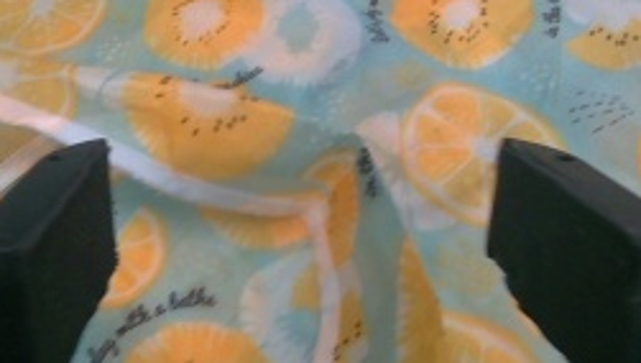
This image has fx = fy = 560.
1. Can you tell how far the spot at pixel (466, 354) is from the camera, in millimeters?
152 millimeters, roughly.
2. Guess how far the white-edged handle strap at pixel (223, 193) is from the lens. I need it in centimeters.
17.2 centimeters.
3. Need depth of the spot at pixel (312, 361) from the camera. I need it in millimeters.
I'd say 152 millimeters.
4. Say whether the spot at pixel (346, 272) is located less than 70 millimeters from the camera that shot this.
No.
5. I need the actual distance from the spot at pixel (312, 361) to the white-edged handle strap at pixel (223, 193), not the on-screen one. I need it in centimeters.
Best guess: 5.6 centimeters.
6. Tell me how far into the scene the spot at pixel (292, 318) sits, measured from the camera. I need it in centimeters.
The spot at pixel (292, 318) sits about 15.7 centimeters away.
